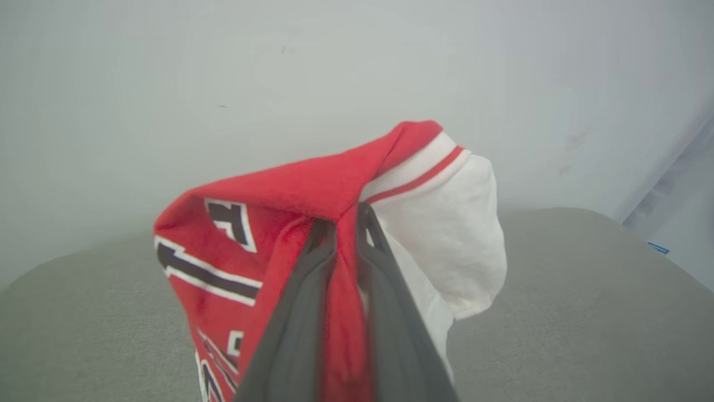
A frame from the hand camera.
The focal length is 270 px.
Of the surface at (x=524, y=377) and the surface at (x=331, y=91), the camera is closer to the surface at (x=524, y=377).
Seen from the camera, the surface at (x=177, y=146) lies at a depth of 46.0 centimeters.
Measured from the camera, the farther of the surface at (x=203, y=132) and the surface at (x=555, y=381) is the surface at (x=203, y=132).
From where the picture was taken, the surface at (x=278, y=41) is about 40.9 centimeters away.
